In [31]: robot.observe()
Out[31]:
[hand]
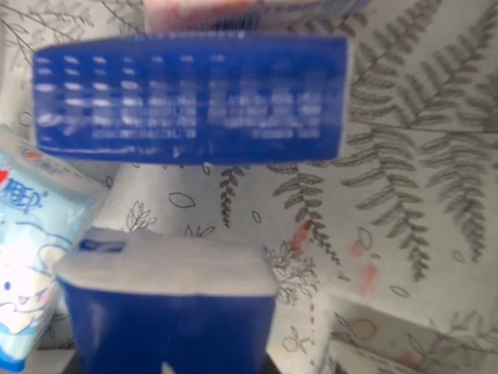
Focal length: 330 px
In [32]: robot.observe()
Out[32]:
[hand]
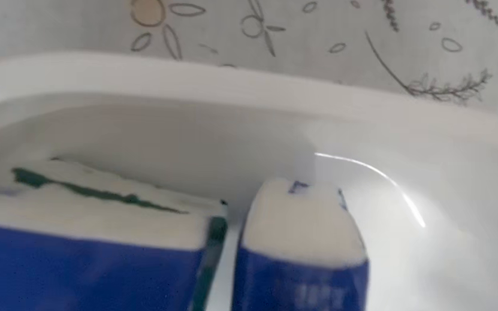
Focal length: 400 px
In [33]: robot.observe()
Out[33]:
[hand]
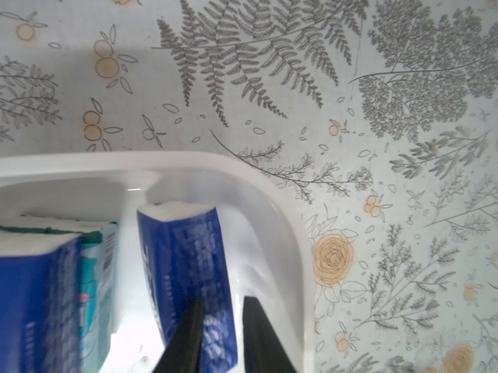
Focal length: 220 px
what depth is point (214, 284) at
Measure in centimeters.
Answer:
9.3 cm
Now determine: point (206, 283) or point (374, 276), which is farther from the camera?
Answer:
Point (374, 276)
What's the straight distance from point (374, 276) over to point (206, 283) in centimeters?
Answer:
16.1 cm
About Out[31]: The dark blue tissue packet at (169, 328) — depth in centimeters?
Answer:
6.5 cm
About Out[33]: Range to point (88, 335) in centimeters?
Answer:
9.4 cm
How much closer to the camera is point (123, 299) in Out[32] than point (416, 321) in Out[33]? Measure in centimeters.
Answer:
14.2 cm
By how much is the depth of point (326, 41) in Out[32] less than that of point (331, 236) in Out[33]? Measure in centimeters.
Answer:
4.3 cm
